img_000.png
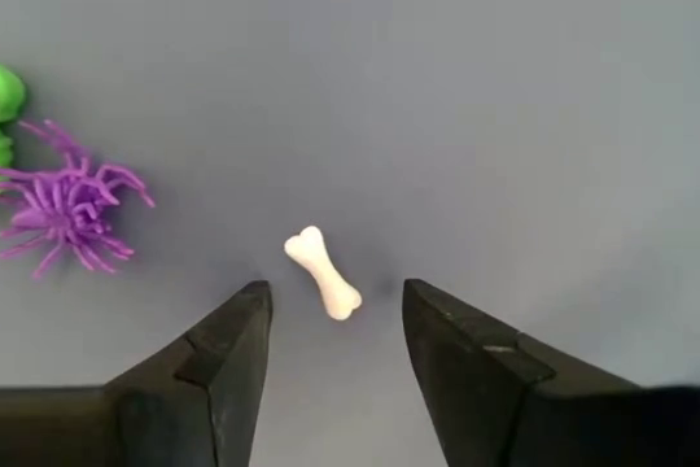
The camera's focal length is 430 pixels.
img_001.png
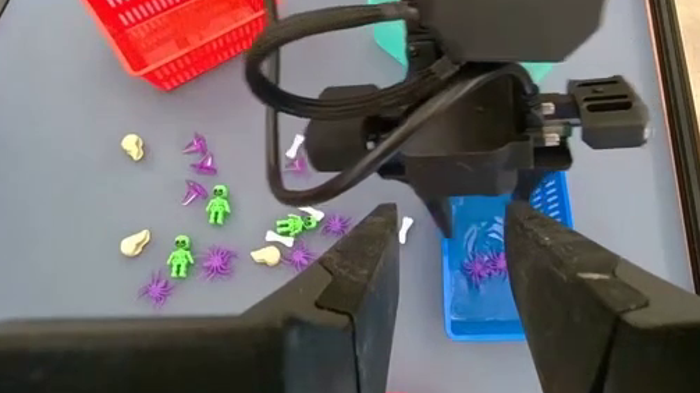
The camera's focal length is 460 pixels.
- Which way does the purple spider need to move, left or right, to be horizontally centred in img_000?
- right
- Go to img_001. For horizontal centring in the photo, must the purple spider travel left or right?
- right
